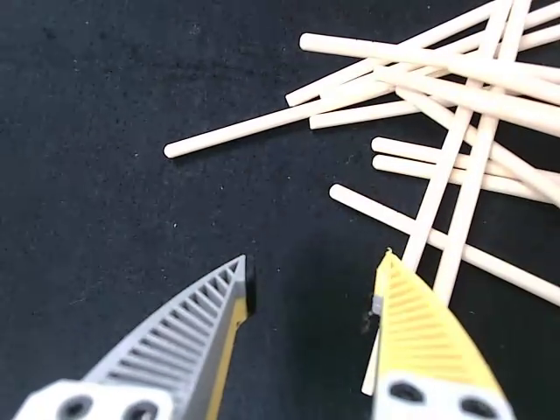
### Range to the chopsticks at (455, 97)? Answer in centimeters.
13.7cm

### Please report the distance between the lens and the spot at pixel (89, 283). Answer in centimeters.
16.4cm

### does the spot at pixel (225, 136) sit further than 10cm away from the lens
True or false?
True

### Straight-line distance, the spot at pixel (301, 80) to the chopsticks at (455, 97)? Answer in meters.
0.063m

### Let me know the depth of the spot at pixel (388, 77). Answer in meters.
0.156m

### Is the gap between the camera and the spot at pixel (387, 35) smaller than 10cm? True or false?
False

